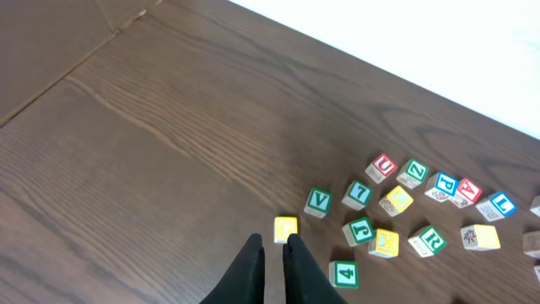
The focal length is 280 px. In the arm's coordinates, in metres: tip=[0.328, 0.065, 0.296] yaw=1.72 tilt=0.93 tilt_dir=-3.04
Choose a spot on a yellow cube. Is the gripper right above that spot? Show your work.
Yellow cube: at (285, 223)
Going straight down, the gripper lands at: (254, 281)
Error right in the image ≈ 0.039 m
Error up in the image ≈ 0.071 m
Image right, in the arm's axes = (cos(yaw), sin(yaw)) = (cos(1.72), sin(1.72)) = (-0.149, 0.989)
Image up, in the arm's axes = (-sin(yaw), cos(yaw)) = (-0.989, -0.149)
Move = error right × image right + error up × image up = 0.039 × (-0.149, 0.989) + 0.071 × (-0.989, -0.149) = (-0.076, 0.028) m
Goal = tip + move = (0.328, 0.065) + (-0.076, 0.028) = (0.252, 0.093) m
Distance to move = √((-0.076)² + 0.028²) = 0.081 m
Lined up (within 0.02 m)? 0.081 ≥ 0.02, so no
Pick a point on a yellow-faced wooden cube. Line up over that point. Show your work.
Yellow-faced wooden cube: at (396, 201)
Going straight down, the gripper lands at: (254, 281)
Error right in the image ≈ 0.201 m
Error up in the image ≈ 0.105 m
Image right, in the arm's axes = (cos(yaw), sin(yaw)) = (cos(1.72), sin(1.72)) = (-0.149, 0.989)
Image up, in the arm's axes = (-sin(yaw), cos(yaw)) = (-0.989, -0.149)
Move = error right × image right + error up × image up = 0.201 × (-0.149, 0.989) + 0.105 × (-0.989, -0.149) = (-0.134, 0.183) m
Goal = tip + move = (0.328, 0.065) + (-0.134, 0.183) = (0.194, 0.248) m
Distance to move = √((-0.134)² + 0.183²) = 0.227 m
Lined up to begin with (within 0.02 m)? 0.227 ≥ 0.02, so no
